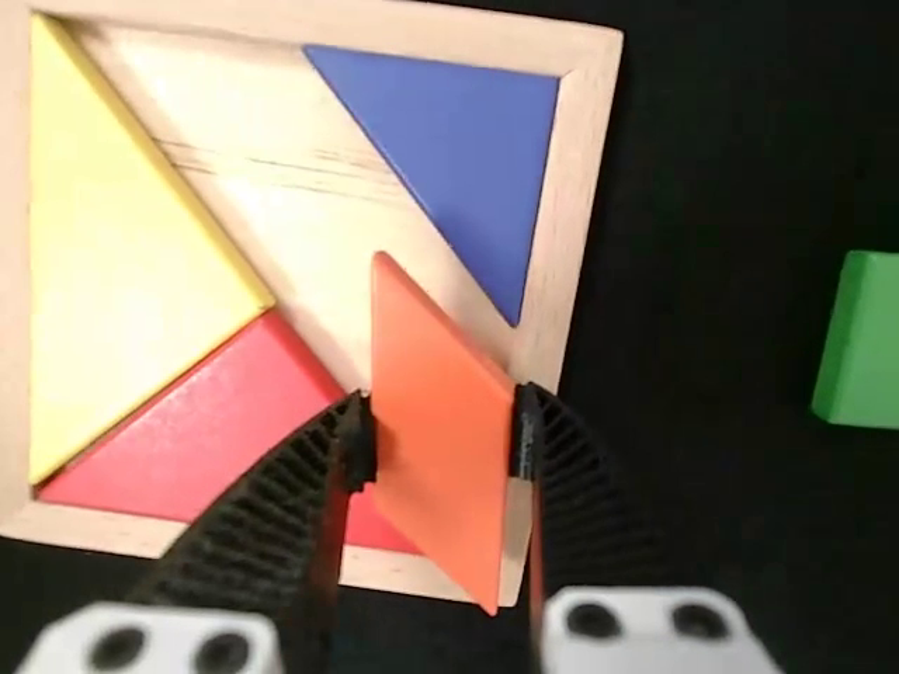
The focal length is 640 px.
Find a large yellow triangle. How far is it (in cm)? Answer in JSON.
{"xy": [125, 266], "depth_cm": 12.9}
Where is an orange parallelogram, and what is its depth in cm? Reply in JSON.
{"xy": [438, 476], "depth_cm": 11.8}
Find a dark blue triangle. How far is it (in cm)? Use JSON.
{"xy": [451, 155], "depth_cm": 12.2}
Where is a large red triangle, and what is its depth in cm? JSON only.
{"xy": [198, 434], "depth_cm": 13.6}
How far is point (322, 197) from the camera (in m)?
0.130
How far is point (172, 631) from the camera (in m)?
0.074
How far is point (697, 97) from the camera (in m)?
0.125
